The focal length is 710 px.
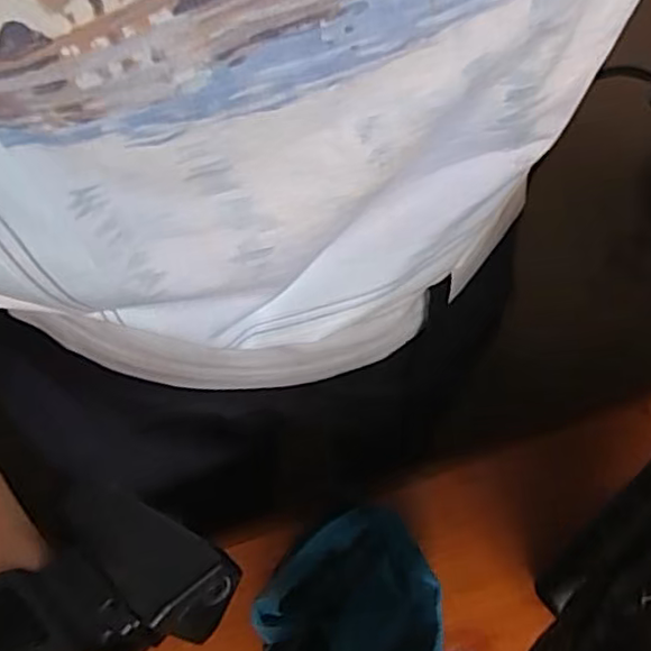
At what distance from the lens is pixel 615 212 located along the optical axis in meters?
1.61

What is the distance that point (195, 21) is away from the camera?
0.18 meters

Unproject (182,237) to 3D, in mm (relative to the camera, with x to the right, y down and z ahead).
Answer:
(-47, -30, 245)

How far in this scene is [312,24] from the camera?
0.19 meters

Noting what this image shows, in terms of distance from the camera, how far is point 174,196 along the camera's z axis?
0.23m

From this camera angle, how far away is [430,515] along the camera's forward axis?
1.606 feet

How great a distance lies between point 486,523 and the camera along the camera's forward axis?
0.48 metres

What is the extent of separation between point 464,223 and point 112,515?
182 millimetres

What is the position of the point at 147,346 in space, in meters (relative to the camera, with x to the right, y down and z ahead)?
(-0.085, 0.010, 0.351)

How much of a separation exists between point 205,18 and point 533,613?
1.335 feet

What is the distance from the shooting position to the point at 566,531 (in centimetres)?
47.8

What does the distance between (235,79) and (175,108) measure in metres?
0.02

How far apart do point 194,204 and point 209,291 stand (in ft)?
0.13

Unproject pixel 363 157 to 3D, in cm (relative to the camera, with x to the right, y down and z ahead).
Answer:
(1.3, -5.6, 23.6)

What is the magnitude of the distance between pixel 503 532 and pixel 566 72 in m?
0.33

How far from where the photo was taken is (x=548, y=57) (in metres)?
0.24

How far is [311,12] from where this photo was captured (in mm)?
190
